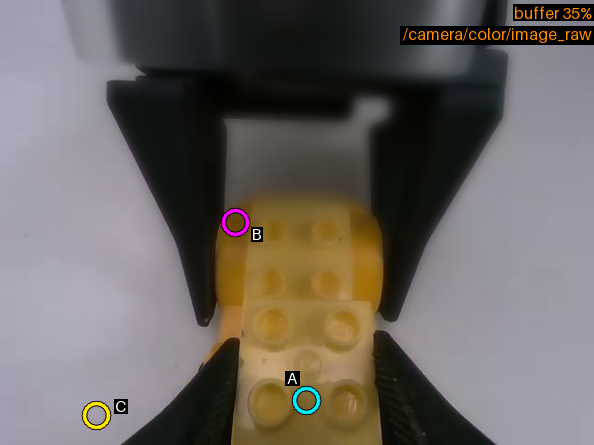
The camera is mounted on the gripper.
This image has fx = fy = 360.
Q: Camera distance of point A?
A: 80 mm
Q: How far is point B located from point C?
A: 84 mm
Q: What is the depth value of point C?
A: 125 mm
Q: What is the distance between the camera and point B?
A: 114 mm
